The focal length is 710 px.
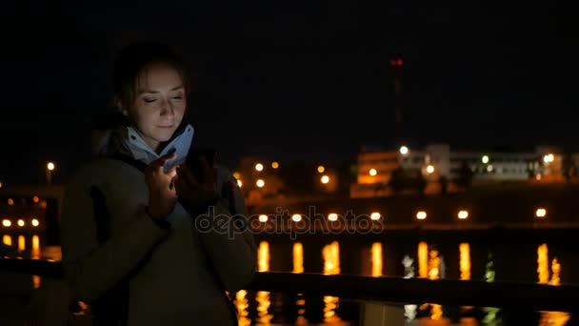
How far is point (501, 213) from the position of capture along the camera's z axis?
252 feet

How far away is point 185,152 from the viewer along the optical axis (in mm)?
2203

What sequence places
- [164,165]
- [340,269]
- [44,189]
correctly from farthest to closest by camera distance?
1. [44,189]
2. [340,269]
3. [164,165]

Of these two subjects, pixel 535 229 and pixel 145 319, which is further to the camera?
pixel 535 229

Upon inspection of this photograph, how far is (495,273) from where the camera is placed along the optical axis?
32.2m

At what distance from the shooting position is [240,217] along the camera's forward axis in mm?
2346

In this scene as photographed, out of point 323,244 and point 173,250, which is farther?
point 323,244

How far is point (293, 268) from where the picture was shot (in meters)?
32.9

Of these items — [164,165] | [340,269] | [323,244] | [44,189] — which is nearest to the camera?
[164,165]

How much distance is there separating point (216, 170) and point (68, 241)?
0.51m

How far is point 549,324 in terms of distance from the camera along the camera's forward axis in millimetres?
10062

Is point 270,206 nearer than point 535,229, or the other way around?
point 535,229

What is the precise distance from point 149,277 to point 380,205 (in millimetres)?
74950

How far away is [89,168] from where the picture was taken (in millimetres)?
2256

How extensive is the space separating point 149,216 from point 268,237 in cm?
4998

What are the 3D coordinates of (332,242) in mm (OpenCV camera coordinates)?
(3063, 5621, 50531)

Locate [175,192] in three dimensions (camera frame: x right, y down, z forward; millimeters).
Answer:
(-329, 84, 2068)

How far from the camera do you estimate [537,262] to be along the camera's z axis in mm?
37500

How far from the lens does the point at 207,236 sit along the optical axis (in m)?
2.16

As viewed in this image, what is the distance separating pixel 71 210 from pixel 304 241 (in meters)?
49.4

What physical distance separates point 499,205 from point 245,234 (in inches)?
3138

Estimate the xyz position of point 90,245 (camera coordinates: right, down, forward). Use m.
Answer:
(-0.59, 0.25, 2.14)

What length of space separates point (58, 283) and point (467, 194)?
254ft
